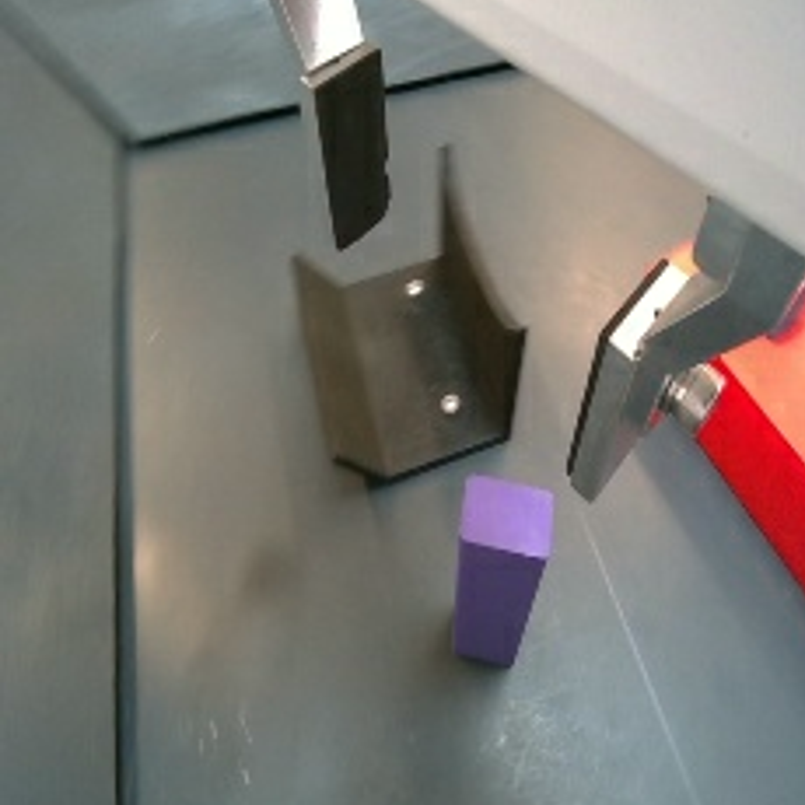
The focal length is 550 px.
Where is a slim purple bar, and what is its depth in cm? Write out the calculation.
Location: (505, 530)
Opposite edges: (459, 567), (539, 577)
Apparent span = sqrt((539 - 459)^2 + (577 - 567)^2) = 81 px
Physical span ≈ 3.0 cm
Distance from the camera = focal length * physical span / apparent span = 550 * 3.0 / 81 = 20.4 cm
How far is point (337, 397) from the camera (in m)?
0.309
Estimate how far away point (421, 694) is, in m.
0.269
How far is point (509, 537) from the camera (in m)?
0.194
